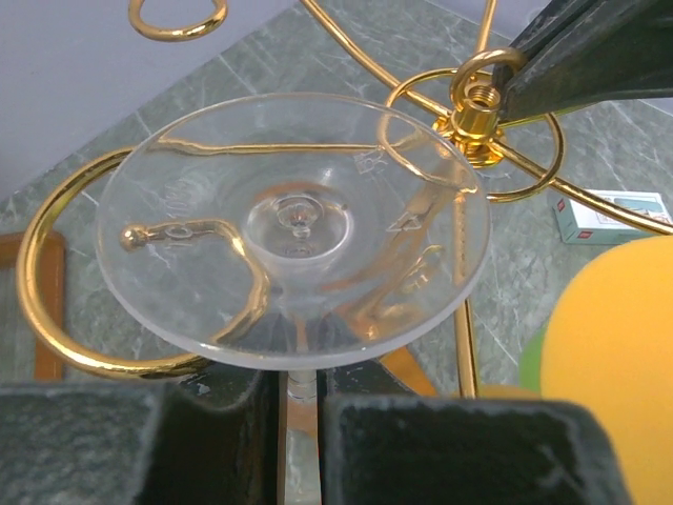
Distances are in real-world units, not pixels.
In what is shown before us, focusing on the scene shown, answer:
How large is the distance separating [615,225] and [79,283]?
0.56 m

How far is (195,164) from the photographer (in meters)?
0.09

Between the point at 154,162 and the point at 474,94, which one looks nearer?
the point at 154,162

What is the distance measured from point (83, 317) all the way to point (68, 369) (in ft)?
0.17

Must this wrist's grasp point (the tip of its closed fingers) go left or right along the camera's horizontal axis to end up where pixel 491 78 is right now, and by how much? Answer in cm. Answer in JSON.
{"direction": "right", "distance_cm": 5.3}

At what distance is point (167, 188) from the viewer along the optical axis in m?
0.09

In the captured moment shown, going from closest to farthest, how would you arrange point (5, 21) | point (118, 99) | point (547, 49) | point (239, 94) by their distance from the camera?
1. point (547, 49)
2. point (5, 21)
3. point (118, 99)
4. point (239, 94)

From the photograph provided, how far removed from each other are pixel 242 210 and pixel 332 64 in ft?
2.02

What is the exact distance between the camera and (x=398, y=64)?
65.9 cm

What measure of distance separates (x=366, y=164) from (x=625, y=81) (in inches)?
3.46

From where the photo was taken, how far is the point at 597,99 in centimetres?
13.2

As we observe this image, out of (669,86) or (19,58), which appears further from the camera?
(19,58)

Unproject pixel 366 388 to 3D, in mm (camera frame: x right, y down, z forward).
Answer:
(5, 23, 78)

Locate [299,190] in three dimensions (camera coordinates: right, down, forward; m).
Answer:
(-0.008, -0.012, 0.091)

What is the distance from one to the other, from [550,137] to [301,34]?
0.39m

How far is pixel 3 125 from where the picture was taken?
45.4cm

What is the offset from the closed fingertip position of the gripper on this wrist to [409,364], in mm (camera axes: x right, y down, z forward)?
(76, 85, 269)

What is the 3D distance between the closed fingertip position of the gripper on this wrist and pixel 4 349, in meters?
0.40

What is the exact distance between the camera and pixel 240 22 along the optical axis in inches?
25.39

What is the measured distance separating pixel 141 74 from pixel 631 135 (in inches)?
25.53

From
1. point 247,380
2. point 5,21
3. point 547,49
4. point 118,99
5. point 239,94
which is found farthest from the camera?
point 239,94

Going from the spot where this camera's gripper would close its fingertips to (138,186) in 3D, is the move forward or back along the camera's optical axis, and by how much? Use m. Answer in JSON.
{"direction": "back", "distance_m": 0.065}

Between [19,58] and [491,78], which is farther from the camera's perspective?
[19,58]

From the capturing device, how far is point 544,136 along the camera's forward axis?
0.60m

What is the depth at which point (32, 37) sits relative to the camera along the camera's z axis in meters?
0.43

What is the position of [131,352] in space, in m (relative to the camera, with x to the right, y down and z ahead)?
(-0.190, 0.093, 0.415)

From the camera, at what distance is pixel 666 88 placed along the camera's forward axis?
0.13 meters
